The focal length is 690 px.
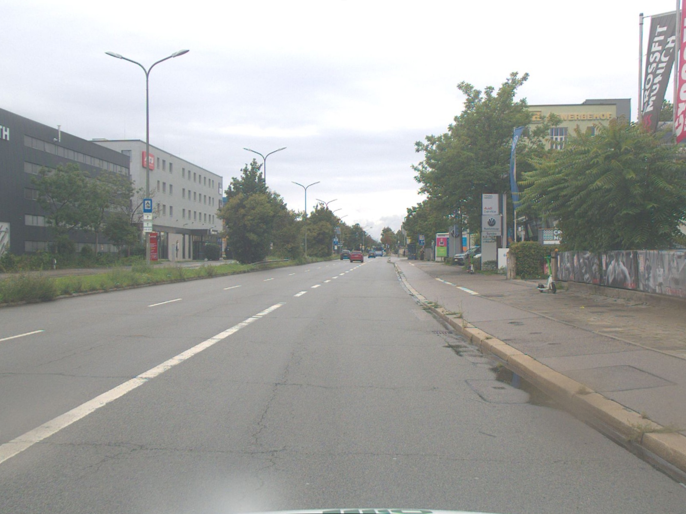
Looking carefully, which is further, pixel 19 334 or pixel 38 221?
pixel 38 221

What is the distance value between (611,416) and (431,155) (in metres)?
39.9

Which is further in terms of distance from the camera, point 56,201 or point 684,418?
point 56,201

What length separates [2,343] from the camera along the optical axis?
481 inches

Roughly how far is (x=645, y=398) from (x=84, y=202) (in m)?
60.1

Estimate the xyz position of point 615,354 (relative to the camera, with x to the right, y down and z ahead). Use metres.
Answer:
(4.01, 1.37, 10.22)

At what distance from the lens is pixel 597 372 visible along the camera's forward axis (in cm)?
910

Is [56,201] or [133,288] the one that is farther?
[56,201]

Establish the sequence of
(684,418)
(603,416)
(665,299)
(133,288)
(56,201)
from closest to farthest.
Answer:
(684,418), (603,416), (665,299), (133,288), (56,201)

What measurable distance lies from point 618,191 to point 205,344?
36.8ft

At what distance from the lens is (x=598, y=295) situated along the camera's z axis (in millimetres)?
20309

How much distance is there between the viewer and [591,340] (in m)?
11.6

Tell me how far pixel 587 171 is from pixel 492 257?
26424 mm

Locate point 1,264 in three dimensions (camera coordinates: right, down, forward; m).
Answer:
(-24.19, 0.53, 48.95)

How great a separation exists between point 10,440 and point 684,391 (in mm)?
6678

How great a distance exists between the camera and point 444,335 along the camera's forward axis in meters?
14.8

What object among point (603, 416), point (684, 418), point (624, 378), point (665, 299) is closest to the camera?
point (684, 418)

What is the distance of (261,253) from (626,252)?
40.2 meters

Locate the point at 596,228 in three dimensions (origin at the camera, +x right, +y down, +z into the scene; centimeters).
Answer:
(761, -81, 2079)

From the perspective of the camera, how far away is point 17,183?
5844 centimetres

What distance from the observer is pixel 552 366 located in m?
9.58

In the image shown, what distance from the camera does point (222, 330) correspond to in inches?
596

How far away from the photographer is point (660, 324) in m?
13.5
